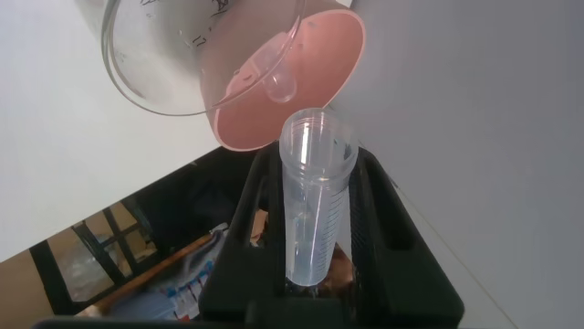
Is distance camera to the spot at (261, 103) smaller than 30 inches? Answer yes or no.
yes
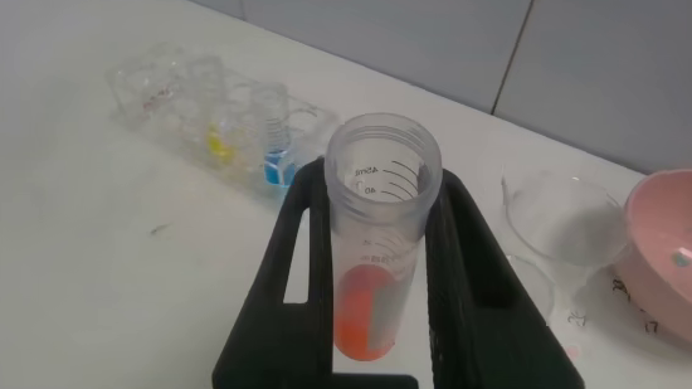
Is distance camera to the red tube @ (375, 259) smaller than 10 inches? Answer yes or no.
yes
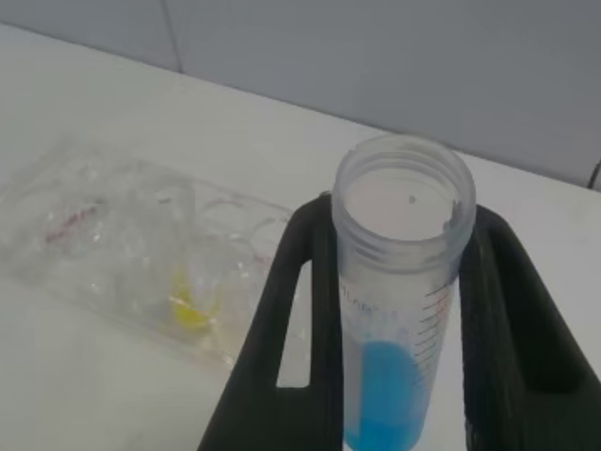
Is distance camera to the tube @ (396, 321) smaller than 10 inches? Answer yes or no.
yes
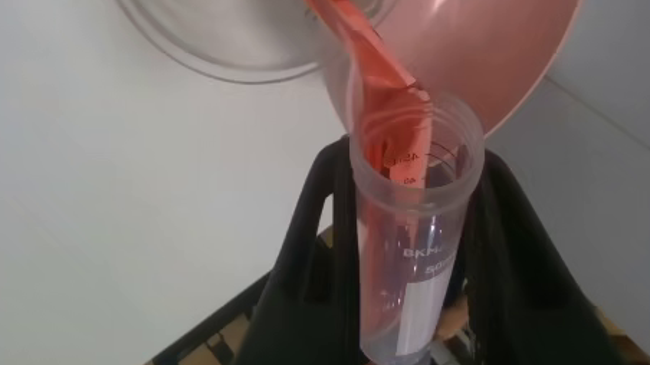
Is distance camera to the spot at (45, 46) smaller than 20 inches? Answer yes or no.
yes
